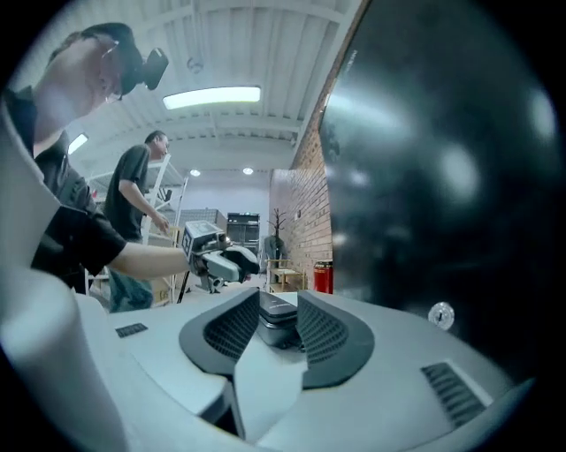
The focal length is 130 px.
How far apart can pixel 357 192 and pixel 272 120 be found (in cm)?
235.7

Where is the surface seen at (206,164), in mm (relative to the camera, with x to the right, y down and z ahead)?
(-1600, -1282, 2467)

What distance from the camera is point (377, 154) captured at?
124 mm

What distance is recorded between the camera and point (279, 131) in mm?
2122

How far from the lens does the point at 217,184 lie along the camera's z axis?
13.433 feet

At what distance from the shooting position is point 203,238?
0.264 metres

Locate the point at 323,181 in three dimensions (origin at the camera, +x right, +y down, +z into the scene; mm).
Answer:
(363, -386, 1120)

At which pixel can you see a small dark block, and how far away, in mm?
(279, 322), 157 mm

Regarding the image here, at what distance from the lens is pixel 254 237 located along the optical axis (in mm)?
4519

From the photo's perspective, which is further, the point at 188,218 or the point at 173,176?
the point at 188,218

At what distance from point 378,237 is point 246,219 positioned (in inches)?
176.81

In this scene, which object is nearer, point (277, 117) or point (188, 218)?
point (277, 117)

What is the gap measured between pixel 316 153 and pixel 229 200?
351.5cm

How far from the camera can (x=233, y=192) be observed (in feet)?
13.634

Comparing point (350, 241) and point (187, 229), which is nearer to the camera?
point (350, 241)

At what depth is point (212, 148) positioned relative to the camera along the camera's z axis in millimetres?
2151

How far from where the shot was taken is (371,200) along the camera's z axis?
14.0 centimetres

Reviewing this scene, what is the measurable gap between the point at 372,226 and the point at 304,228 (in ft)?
4.740
